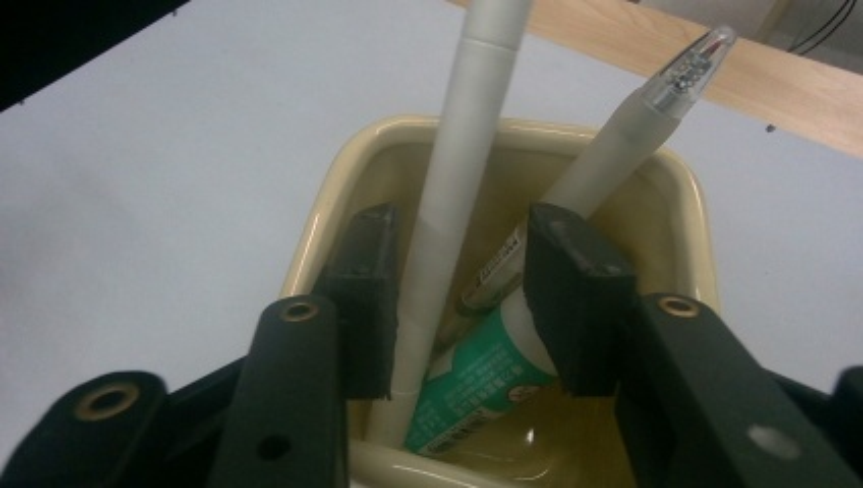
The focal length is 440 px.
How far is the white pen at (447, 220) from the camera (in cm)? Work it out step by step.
Physical size ≈ 1.1 cm
Opposite edges: (418, 212), (467, 226)
Size in the image = sqrt((467 - 418)^2 + (226 - 212)^2) = 51 px
Depth = focal length * physical size / size in the image = 440 * 1.1 / 51 = 9.5 cm
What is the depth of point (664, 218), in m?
0.094
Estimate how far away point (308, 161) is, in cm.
25.2
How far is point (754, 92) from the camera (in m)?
0.281
